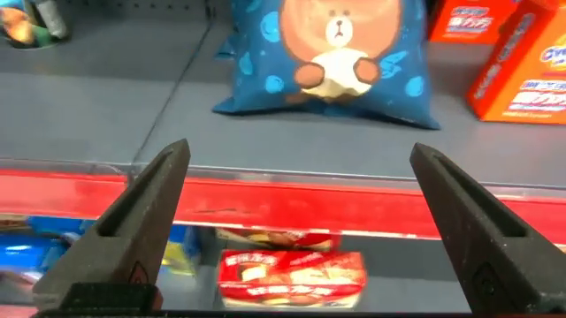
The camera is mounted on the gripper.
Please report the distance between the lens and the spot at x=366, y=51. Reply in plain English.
The camera sees the spot at x=366, y=51 at a depth of 0.215 m.
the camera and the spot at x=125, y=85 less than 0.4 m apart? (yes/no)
Yes.
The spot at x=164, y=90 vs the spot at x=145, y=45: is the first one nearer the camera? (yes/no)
Yes.
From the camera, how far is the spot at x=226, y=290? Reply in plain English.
From the viewpoint of this photo, the spot at x=226, y=290 is 0.481 m away.
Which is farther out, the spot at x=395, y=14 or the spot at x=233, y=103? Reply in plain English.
Looking at the spot at x=395, y=14 and the spot at x=233, y=103, the one further back is the spot at x=233, y=103.
